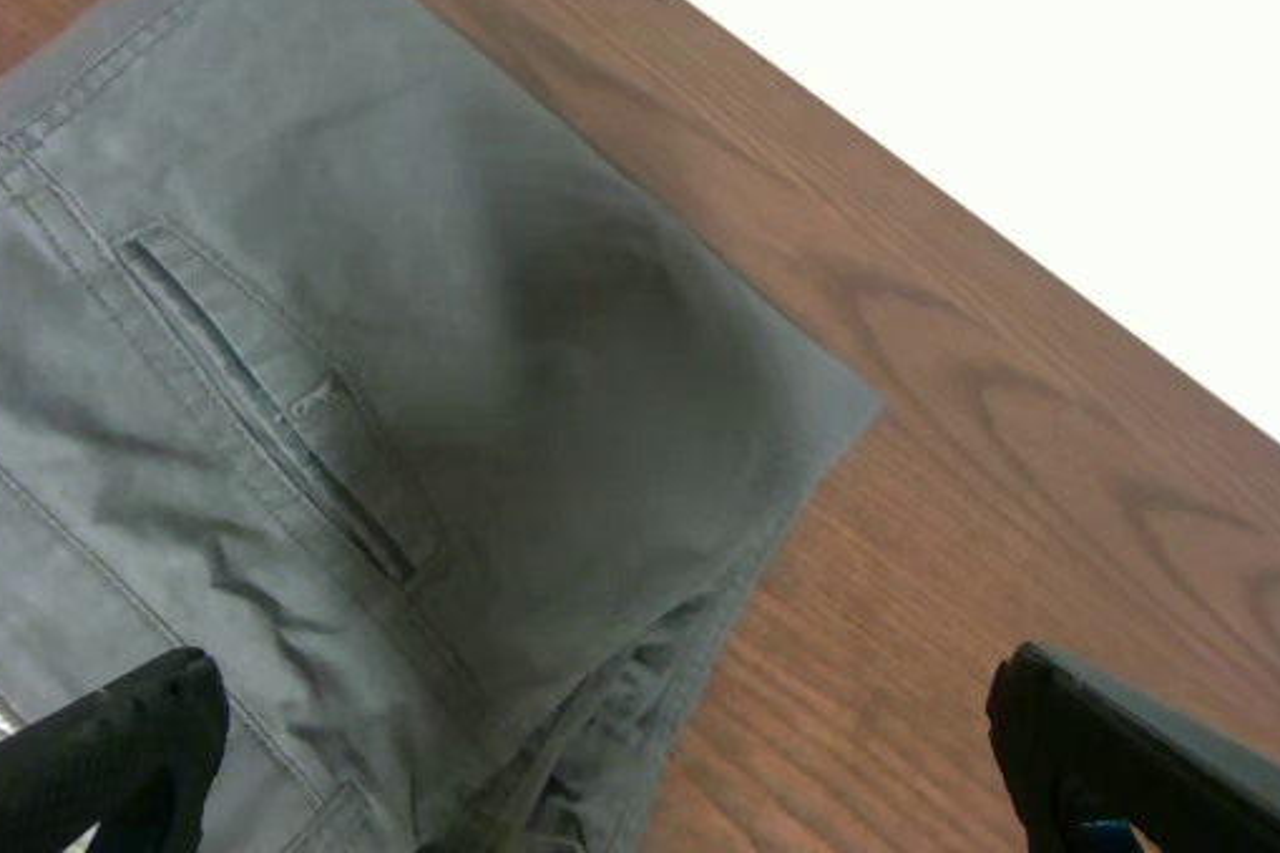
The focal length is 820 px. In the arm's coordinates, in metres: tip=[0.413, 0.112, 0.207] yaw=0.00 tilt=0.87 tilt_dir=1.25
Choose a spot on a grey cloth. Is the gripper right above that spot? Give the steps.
Grey cloth: pixel (295, 388)
Spot straight below the gripper: (411, 694)
Gap right in the image ≈ -0.044 m
Gap up in the image ≈ 0.087 m
Image right, in the arm's axes = (cos(yaw), sin(yaw)) = (cos(0.00), sin(0.00)) = (1.000, 0.000)
Image up, in the arm's axes = (-sin(yaw), cos(yaw)) = (0.000, 1.000)
Move = gap right × image right + gap up × image up = -0.044 × (1.000, 0.000) + 0.087 × (0.000, 1.000) = (-0.044, 0.087) m
New position = tip + move = (0.413, 0.112) + (-0.044, 0.087) = (0.369, 0.199) m
Distance to move = √((-0.044)² + 0.087²) = 0.097 m
Lined up (within 0.02 m)? 0.097 ≥ 0.02, so no
